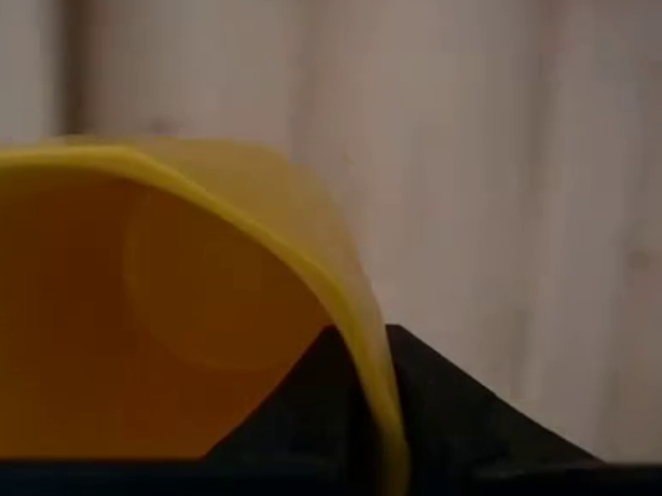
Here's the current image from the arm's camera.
The depth of the spot at (348, 120) is 31 cm.
Along the camera's viewing axis, the spot at (569, 92) is 30 cm out.
Out of the spot at (308, 139) and the spot at (182, 403), closest to the camera is the spot at (182, 403).
